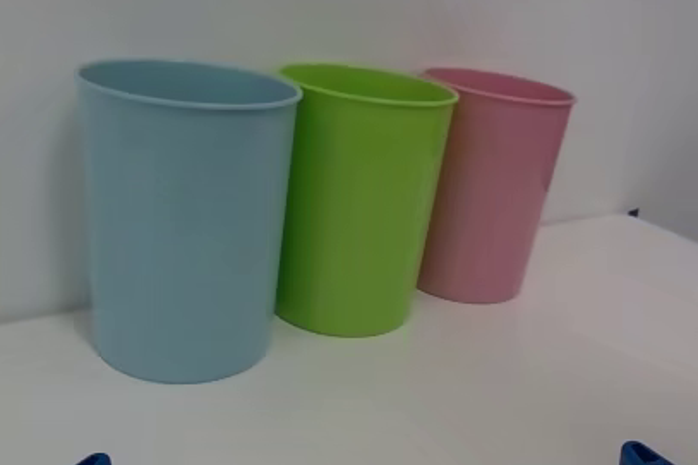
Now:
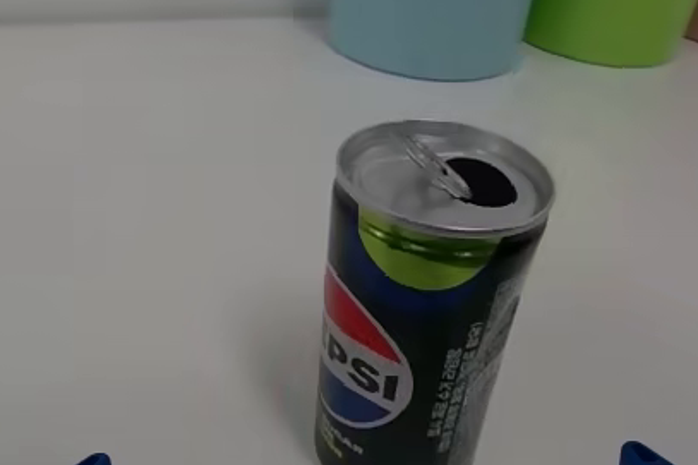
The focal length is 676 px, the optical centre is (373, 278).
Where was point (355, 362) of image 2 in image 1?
out of view
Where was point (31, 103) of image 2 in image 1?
out of view
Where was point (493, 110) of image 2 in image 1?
[240, 413]
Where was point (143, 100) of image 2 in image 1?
out of view
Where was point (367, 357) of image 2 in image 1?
out of view
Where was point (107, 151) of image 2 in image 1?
out of view
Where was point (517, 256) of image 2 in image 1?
out of view
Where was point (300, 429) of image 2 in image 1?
out of view
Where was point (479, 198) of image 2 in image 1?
out of view
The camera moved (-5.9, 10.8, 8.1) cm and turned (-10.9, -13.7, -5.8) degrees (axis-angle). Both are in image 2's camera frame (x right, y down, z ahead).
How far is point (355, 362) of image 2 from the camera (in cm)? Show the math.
Match in image 1: out of view, so can't triangulate
Estimated depth ~ 17.0 cm
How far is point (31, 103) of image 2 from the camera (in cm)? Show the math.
Match in image 1: out of view, so can't triangulate
Estimated depth ~ 39.1 cm
